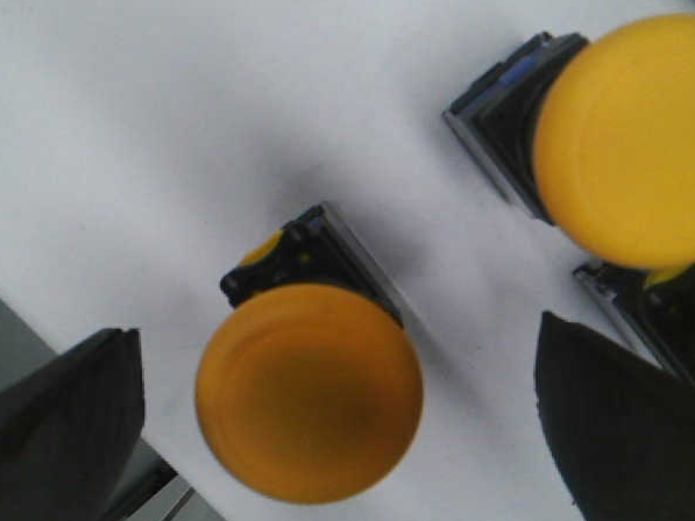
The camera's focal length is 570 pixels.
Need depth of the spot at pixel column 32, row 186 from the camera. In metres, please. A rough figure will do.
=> 0.16
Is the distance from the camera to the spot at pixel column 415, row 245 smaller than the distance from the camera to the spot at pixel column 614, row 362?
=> nope
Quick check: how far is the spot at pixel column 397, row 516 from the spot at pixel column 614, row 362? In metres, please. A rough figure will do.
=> 0.13
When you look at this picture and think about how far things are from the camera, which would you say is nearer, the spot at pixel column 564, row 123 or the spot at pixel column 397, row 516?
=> spot at pixel column 564, row 123
